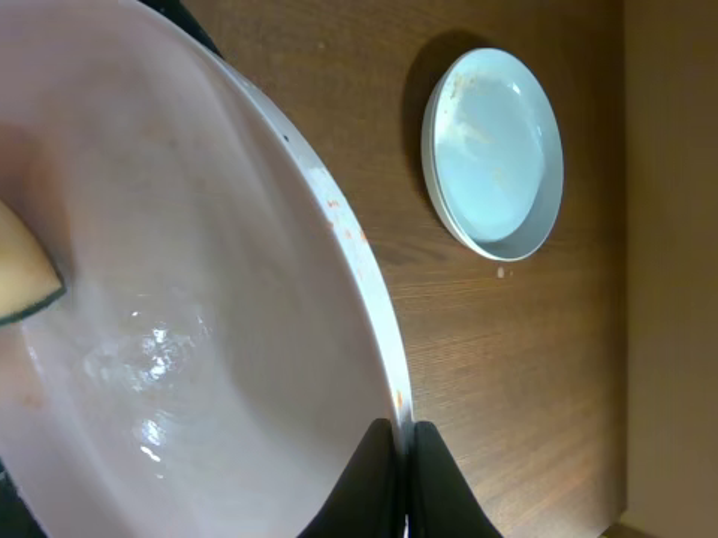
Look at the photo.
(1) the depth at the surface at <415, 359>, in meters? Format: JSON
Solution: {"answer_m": 0.398}
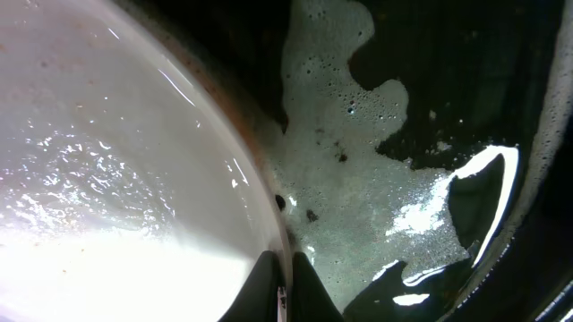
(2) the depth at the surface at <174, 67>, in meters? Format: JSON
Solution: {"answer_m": 0.079}
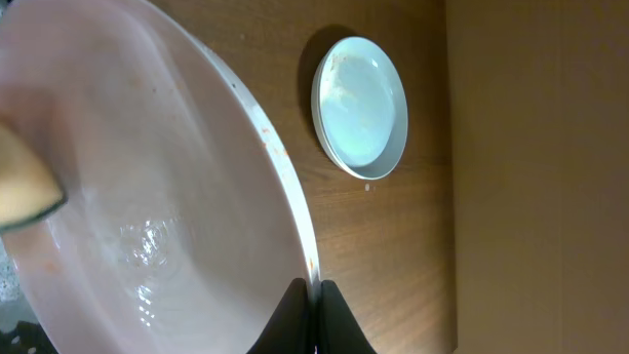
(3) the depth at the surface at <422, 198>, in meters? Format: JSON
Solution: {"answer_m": 0.596}
